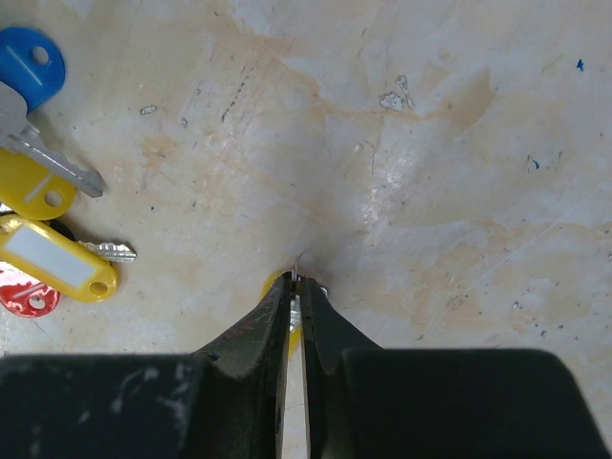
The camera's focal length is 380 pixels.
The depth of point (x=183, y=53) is 12.5 cm.
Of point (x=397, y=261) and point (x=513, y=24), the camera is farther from point (x=397, y=261).
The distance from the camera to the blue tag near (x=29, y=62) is 12.2 cm.
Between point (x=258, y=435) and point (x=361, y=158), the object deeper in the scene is point (x=361, y=158).
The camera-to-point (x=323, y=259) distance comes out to 15.2 cm.
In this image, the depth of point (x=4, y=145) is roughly 11.9 cm.
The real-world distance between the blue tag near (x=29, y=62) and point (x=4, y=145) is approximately 2.9 cm.
